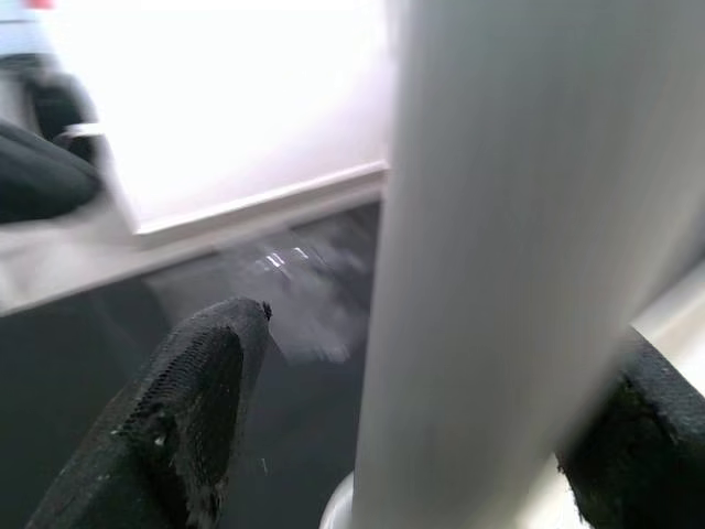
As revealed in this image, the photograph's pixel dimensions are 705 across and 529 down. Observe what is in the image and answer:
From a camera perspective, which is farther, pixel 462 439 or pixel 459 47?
pixel 462 439

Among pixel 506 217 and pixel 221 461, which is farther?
pixel 221 461

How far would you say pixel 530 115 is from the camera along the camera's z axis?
0.146 feet

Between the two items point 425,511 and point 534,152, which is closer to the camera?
point 534,152

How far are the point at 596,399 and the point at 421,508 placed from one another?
1.32 inches

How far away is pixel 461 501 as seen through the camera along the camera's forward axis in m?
0.072

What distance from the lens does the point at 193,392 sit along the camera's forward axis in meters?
0.065

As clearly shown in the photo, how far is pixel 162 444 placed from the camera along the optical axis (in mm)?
60

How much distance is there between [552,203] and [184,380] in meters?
0.055

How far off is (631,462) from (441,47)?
6.2cm

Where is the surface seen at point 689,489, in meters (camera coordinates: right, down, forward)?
(0.042, 0.029, 0.058)

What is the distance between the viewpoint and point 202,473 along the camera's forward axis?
68 millimetres

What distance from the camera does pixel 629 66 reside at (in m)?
0.041

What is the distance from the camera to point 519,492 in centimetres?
7.3

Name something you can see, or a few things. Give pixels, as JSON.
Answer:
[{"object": "leg", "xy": [496, 266]}]

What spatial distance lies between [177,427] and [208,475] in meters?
0.013

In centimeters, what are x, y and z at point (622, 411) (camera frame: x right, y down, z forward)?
(3.9, 2.2, 6.5)

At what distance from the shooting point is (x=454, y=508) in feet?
0.239
